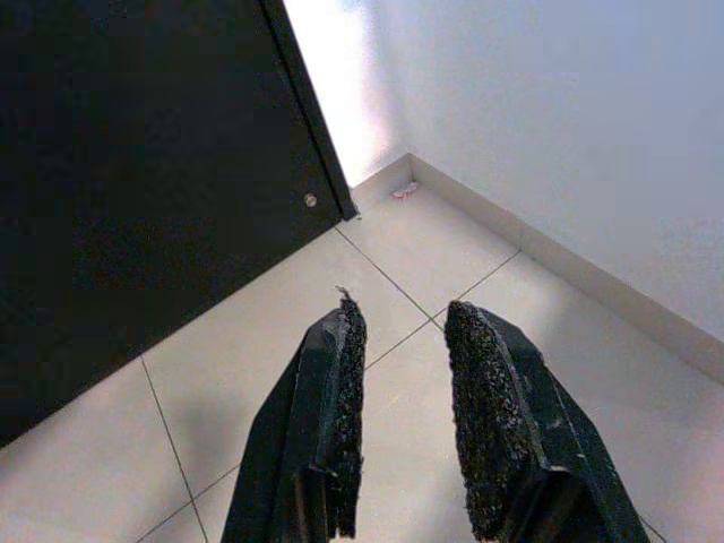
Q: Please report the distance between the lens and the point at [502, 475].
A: 0.071 m, roughly.
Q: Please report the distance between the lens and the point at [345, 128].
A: 1.069 m, roughly.
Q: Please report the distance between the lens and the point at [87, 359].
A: 1.025 m, roughly.
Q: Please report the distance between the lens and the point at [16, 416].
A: 0.993 m, roughly.
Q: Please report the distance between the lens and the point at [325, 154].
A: 1.059 m, roughly.
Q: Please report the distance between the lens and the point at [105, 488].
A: 0.892 m, roughly.
